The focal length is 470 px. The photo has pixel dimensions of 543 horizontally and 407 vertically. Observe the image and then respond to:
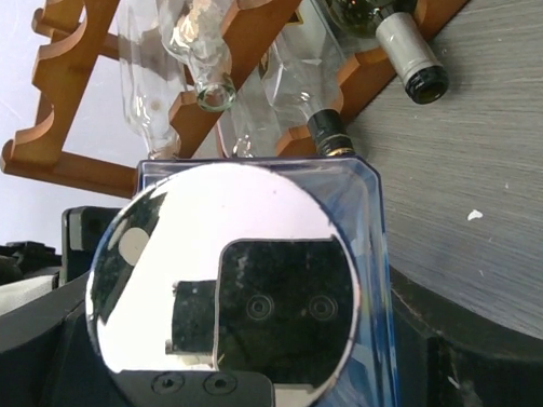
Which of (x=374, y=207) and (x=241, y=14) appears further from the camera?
(x=241, y=14)

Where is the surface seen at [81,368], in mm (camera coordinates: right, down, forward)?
(-36, 31, 88)

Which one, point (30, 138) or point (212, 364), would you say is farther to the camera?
point (30, 138)

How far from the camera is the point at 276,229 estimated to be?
0.087 meters

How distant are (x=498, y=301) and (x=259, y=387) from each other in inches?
9.71

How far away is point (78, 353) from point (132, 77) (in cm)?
40.5

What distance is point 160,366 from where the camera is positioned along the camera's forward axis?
0.259 feet

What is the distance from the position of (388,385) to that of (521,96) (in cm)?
26.0

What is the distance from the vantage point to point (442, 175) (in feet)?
1.092

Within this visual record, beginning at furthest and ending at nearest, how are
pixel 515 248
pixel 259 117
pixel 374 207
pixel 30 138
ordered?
pixel 259 117 → pixel 30 138 → pixel 515 248 → pixel 374 207

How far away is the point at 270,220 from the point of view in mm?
87

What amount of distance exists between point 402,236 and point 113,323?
298 mm

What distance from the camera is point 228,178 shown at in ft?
0.297

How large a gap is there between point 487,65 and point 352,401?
0.964 ft

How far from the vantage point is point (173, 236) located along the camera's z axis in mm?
87

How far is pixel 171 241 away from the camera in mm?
87

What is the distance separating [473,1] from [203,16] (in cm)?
20.0

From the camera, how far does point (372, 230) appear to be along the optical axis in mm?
104

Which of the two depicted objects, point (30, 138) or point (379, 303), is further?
point (30, 138)

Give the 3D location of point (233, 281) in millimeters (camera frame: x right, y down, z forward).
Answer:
(-7, 14, 84)

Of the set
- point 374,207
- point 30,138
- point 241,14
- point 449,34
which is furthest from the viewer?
point 30,138

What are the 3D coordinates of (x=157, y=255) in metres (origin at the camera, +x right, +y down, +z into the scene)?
(-0.021, 0.010, 0.086)

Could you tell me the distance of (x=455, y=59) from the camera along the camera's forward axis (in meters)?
0.343
